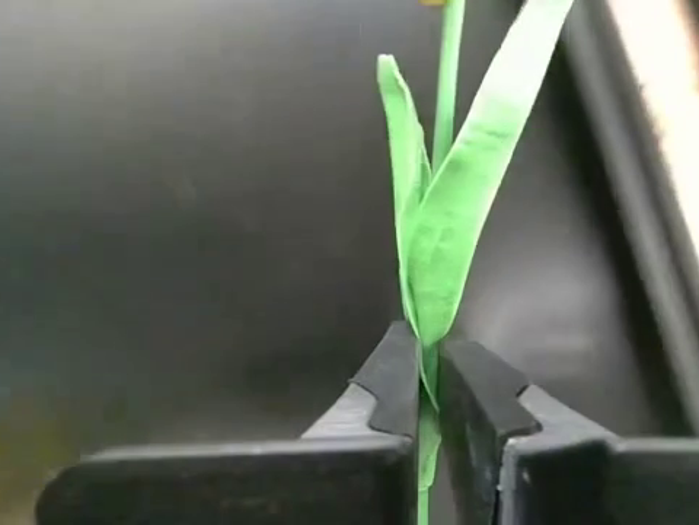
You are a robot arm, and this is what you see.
Question: What is the depth value of the spot at (x=275, y=113)?
[A] 0.017 meters [B] 0.035 meters [C] 0.142 meters [D] 0.070 meters
Answer: C

Question: i need the depth for the spot at (x=210, y=140)
[A] 0.065 meters [B] 0.143 meters
Answer: B

Question: What's the depth of the spot at (x=396, y=118) in this frame?
[A] 0.207 meters [B] 0.128 meters
Answer: B

Question: The spot at (x=254, y=222) and the spot at (x=210, y=140): distance?
[A] 0.027 meters [B] 0.017 meters [C] 0.010 meters [D] 0.045 meters
Answer: A

Question: At what distance from the camera does the spot at (x=160, y=177) appear?
[A] 0.143 meters [B] 0.311 meters
Answer: A

Question: Depth of the spot at (x=254, y=222) from the viewer?
[A] 0.243 meters [B] 0.141 meters [C] 0.418 meters [D] 0.720 meters
Answer: B

Question: What's the distance to the spot at (x=257, y=425) from the camera position?
[A] 0.138 meters [B] 0.203 meters
Answer: A

Question: Give the depth of the spot at (x=344, y=34) relative to the camera.
[A] 0.273 meters [B] 0.073 meters [C] 0.141 meters
Answer: C

